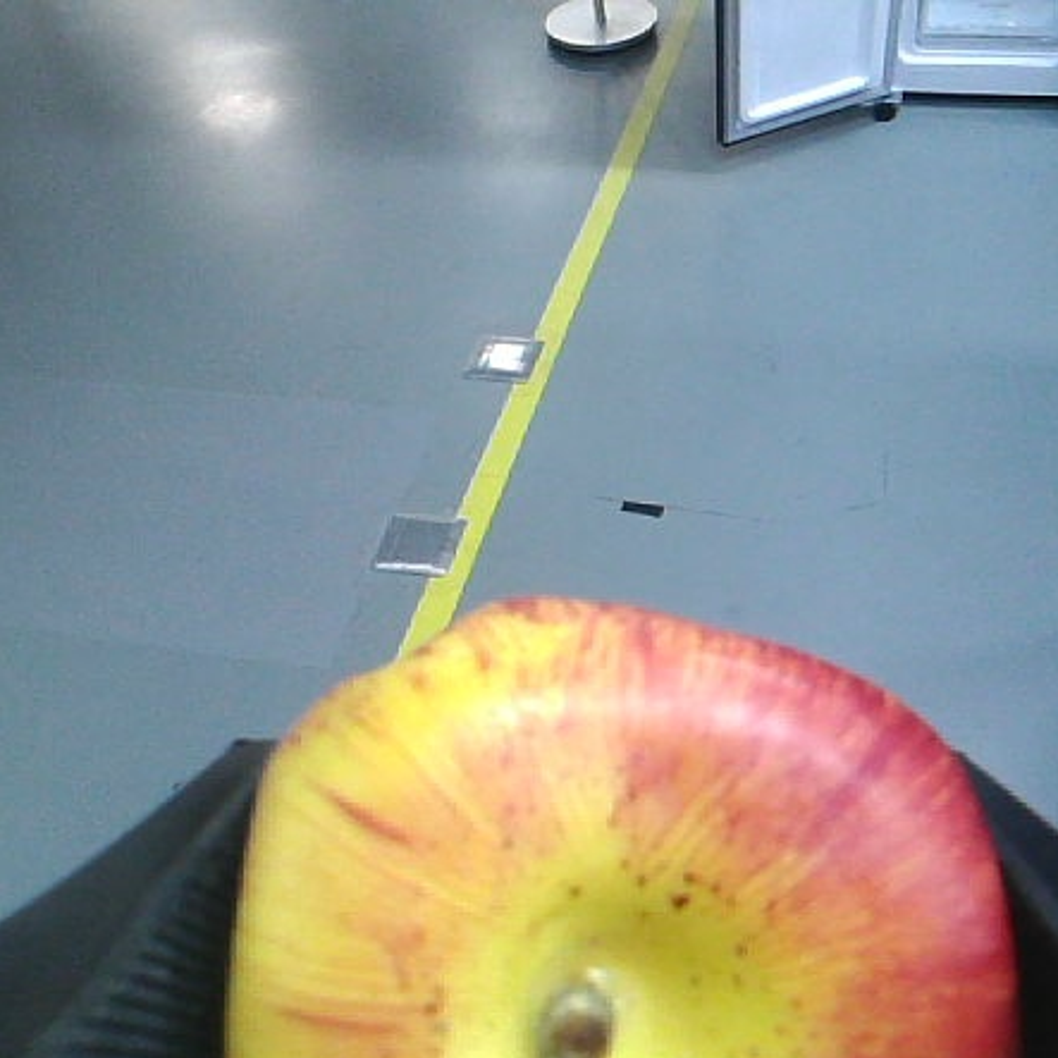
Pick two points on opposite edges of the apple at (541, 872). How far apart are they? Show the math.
Physical size ≈ 5.9 cm
Edges: (244, 872), (999, 872)
Size in pixels = 999 − 244 = 755 px
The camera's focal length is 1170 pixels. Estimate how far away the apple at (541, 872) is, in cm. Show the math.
Distance from the camera = focal length × physical size / size in pixels = 1170 × 5.9 / 755 = 9.1 cm
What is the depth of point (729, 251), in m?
2.18
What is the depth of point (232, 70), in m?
2.94
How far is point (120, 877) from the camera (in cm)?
9.1
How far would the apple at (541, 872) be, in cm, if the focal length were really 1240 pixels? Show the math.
Distance from the camera = focal length × physical size / size in pixels = 1240 × 5.9 / 755 = 9.7 cm
